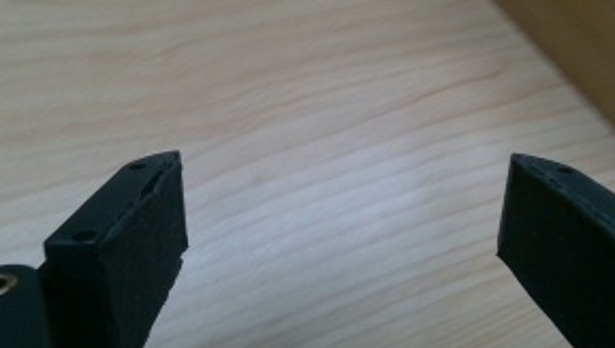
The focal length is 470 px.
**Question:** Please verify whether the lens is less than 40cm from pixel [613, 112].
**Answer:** Yes

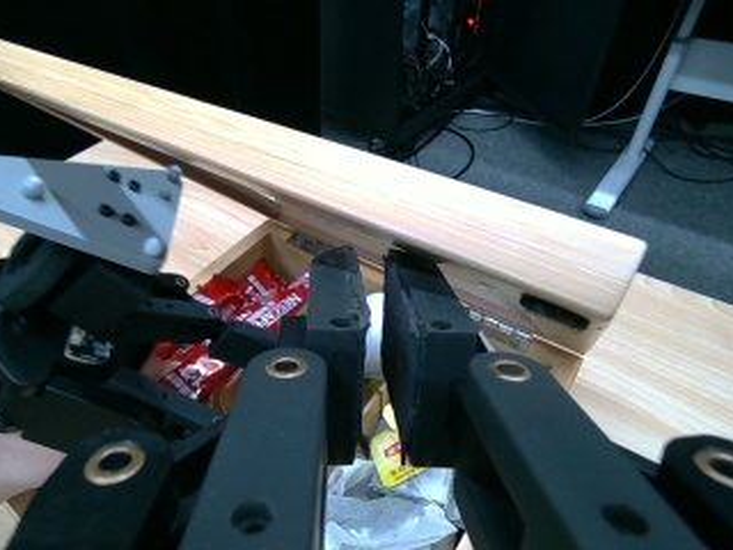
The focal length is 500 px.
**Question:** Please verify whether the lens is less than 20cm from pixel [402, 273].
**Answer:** Yes

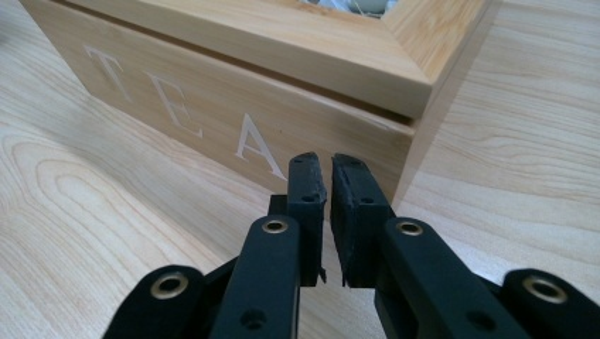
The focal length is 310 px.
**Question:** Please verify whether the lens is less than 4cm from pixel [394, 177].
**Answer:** No

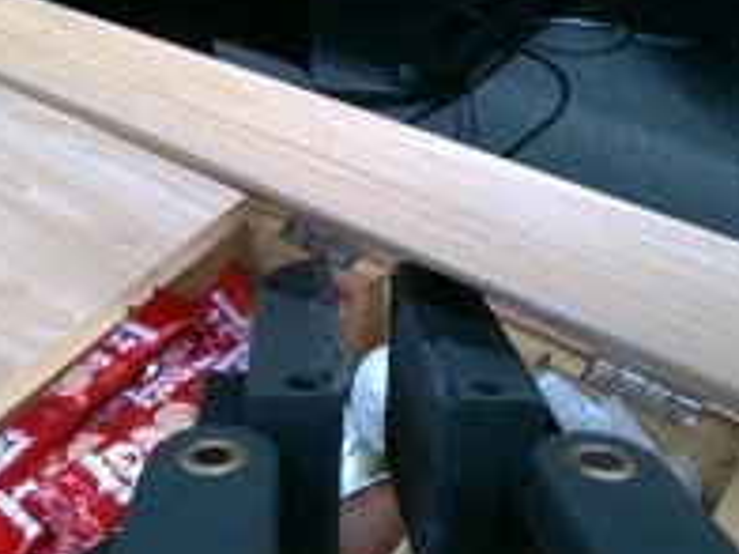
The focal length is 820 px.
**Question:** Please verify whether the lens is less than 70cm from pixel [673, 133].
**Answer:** No

